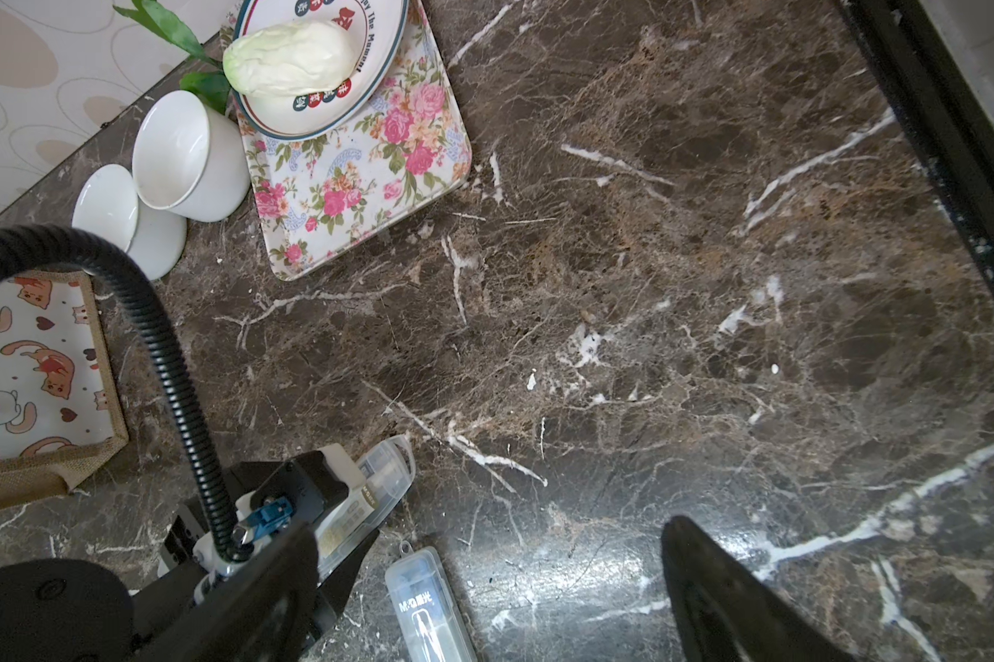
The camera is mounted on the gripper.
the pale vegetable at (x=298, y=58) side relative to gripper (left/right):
Left
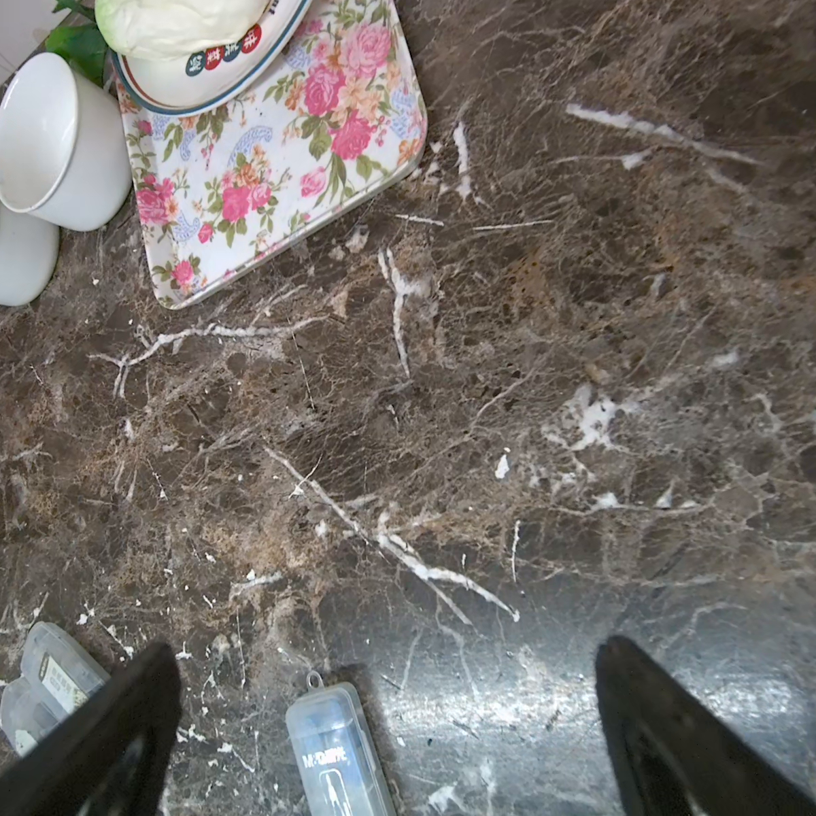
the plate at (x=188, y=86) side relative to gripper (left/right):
Left
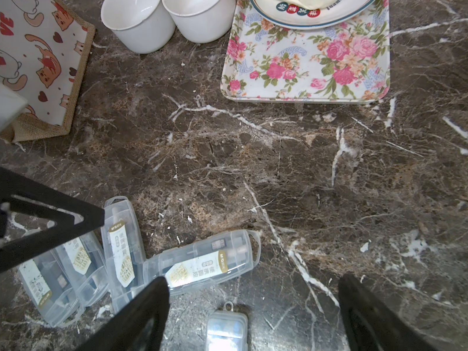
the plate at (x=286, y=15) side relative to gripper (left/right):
Right
